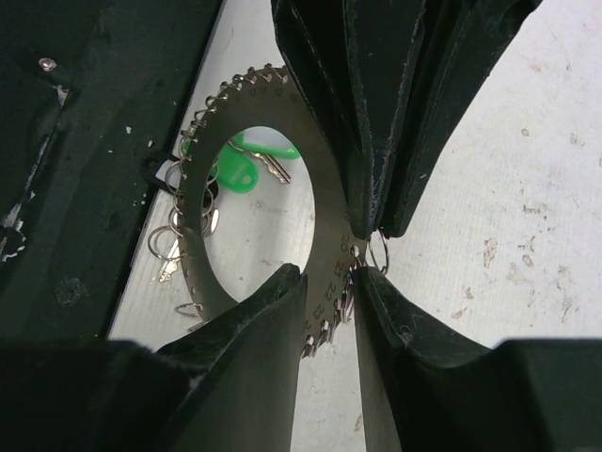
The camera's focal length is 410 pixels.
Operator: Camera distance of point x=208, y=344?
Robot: 7.9cm.
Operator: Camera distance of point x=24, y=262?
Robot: 23.8cm.
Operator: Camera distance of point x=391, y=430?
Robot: 6.9cm.
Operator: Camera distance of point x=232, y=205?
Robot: 26.0cm.
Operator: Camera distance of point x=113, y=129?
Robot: 25.5cm.
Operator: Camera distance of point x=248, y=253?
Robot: 25.7cm.
